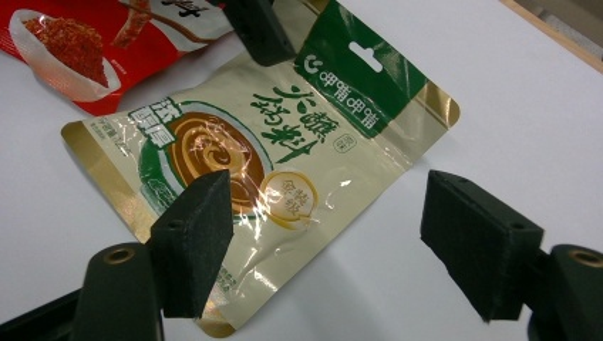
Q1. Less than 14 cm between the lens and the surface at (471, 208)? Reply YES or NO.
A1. YES

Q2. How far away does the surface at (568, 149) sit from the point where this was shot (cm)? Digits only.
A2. 22.8

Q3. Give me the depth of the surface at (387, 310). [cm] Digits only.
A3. 13.8

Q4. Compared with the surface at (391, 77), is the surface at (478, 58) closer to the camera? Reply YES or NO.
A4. NO

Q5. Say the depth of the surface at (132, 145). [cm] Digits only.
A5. 14.5

